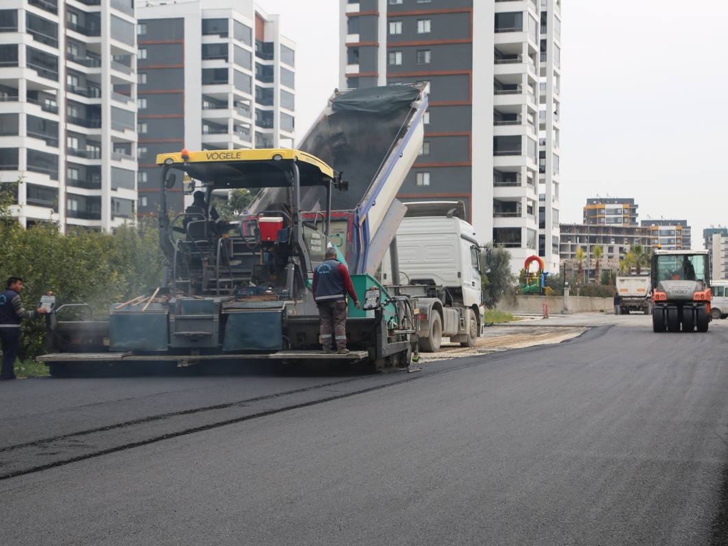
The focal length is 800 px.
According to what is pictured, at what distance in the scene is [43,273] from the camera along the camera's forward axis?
1515 centimetres

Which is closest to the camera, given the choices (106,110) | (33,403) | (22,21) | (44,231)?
(33,403)

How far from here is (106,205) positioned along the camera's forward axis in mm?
63299

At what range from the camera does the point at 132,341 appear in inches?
453

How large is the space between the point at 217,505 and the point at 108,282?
13.4 meters

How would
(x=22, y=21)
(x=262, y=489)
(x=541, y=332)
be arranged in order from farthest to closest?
(x=22, y=21), (x=541, y=332), (x=262, y=489)

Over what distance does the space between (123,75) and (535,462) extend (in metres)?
65.9

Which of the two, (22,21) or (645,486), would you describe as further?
(22,21)

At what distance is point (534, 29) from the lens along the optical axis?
6931cm

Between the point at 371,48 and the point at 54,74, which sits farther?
the point at 371,48

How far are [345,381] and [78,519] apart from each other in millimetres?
6718

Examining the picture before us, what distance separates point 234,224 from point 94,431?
219 inches

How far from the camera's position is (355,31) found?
69.0 metres

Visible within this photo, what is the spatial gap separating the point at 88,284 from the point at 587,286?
64898 millimetres

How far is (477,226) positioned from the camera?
65.4 m

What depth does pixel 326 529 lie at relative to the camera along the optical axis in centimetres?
427

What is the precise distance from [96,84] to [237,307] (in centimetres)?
5806

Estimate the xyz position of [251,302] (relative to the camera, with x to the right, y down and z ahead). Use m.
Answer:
(-1.61, 0.42, 11.51)

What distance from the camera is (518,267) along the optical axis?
66661 millimetres

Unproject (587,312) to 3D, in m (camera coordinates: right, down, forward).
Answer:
(19.09, 3.36, 68.43)

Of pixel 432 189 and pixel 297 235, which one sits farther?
pixel 432 189

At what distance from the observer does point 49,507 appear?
4728 millimetres

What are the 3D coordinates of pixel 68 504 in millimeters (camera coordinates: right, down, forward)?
(-1746, 1369, 4781)
